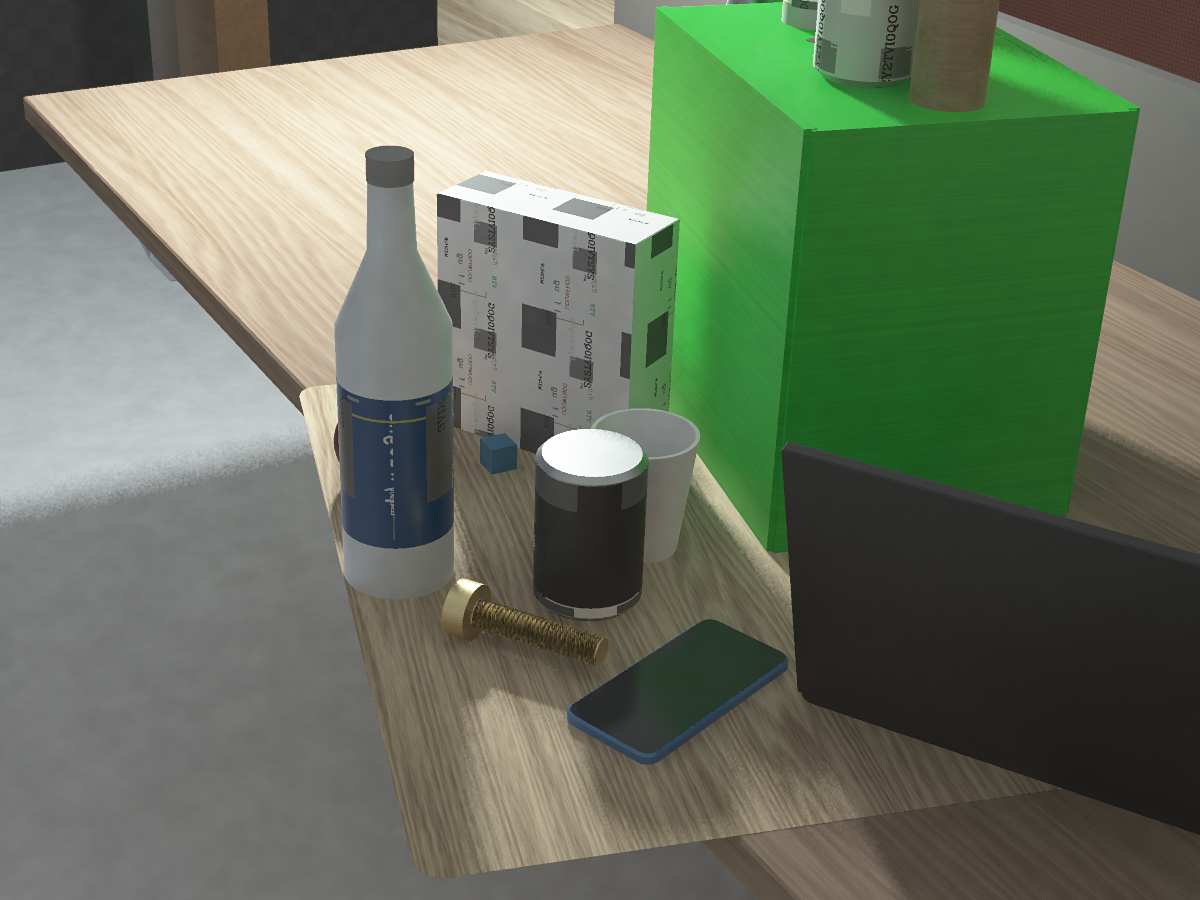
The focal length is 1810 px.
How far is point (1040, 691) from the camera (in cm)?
101.9
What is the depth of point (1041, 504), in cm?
134.3
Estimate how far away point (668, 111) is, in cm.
140.0
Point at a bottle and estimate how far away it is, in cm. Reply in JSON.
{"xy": [395, 401], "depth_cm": 115.4}
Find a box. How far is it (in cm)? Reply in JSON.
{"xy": [553, 307], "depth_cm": 134.5}
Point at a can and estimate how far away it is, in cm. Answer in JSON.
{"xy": [589, 524], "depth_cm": 116.9}
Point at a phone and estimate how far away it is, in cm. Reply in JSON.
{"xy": [677, 691], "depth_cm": 112.8}
